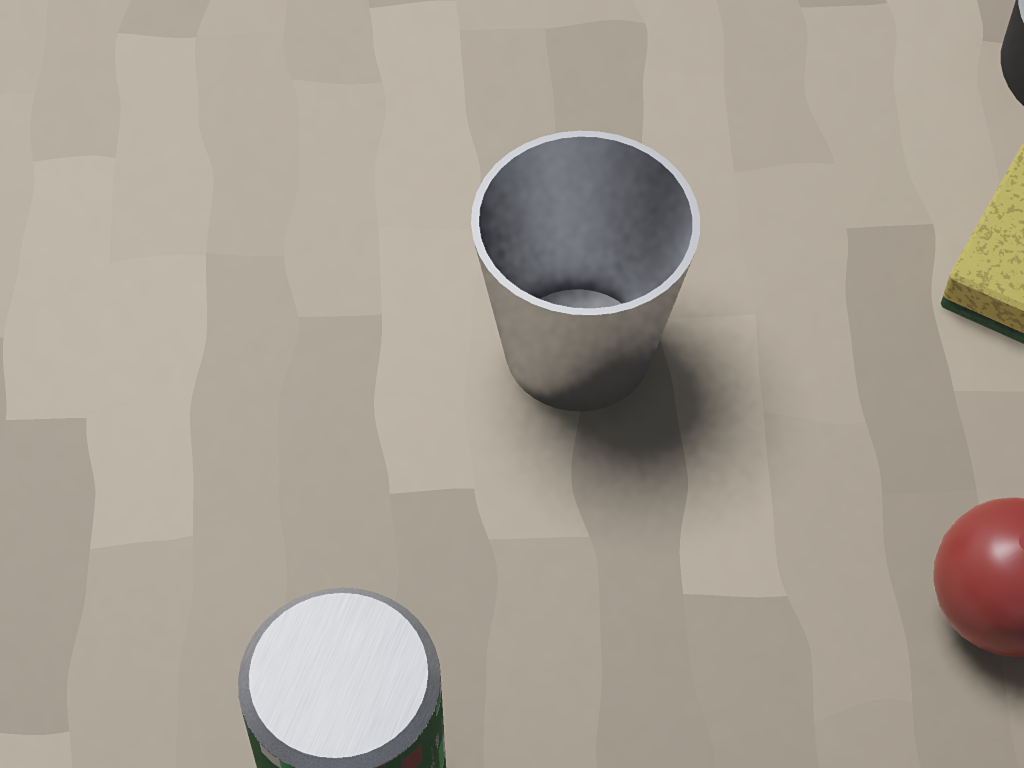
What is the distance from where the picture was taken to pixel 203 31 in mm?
973

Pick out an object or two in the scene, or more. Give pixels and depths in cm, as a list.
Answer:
- cup (583,254): 87.4 cm

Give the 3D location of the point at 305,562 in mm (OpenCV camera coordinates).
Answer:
(-83, 72, 823)

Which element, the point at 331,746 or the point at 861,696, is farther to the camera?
the point at 861,696

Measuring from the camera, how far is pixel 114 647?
2.635 feet

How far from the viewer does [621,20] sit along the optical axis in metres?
0.978

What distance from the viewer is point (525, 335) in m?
0.811

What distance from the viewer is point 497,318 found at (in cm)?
82.9

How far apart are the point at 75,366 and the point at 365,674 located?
0.269 m

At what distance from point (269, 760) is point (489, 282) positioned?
223 mm

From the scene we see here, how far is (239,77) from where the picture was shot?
95.8 centimetres

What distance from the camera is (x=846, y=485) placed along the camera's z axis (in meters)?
0.843

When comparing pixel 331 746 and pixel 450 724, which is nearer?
pixel 331 746

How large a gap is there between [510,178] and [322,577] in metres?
0.177

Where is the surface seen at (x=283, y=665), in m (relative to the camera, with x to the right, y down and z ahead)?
(-0.074, 0.091, 0.667)

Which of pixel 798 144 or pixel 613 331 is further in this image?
pixel 798 144

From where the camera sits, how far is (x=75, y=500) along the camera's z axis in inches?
32.99

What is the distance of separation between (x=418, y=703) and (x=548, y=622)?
157 mm
